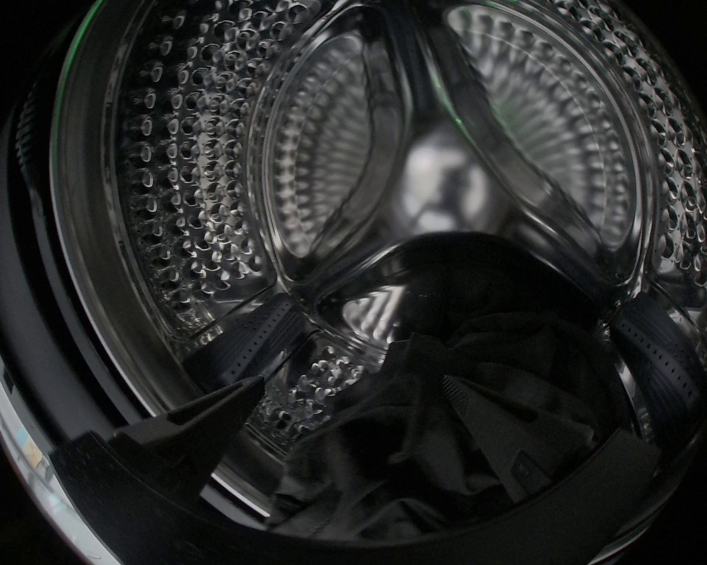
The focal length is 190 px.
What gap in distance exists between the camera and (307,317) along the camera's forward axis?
0.29 metres

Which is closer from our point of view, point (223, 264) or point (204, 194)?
point (204, 194)

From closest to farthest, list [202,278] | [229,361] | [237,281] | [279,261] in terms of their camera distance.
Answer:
[229,361], [202,278], [237,281], [279,261]

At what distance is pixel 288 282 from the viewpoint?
0.966 ft

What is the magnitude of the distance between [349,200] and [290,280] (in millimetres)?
164

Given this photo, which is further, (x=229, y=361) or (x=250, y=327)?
(x=250, y=327)

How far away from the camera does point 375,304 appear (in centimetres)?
25.3

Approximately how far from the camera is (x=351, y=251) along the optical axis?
0.670 feet

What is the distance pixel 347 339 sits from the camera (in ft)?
1.00

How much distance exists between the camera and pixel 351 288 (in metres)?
0.24

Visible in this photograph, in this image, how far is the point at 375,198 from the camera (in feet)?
0.52

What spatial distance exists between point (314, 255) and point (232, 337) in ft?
0.47

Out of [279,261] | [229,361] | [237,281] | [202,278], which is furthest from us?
[279,261]

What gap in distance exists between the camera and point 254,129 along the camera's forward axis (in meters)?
0.20

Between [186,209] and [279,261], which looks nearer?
[186,209]

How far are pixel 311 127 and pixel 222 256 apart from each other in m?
0.23

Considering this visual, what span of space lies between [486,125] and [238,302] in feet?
1.05

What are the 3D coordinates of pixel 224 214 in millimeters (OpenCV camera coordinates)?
(-170, -90, 215)

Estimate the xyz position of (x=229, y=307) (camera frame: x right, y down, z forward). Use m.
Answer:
(-0.160, 0.033, 0.221)

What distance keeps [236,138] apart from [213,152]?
3.8 centimetres

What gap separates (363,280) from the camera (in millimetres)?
222

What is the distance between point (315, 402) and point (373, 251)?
199mm

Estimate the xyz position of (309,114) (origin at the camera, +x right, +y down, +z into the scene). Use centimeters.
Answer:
(-6.5, -24.7, 22.2)
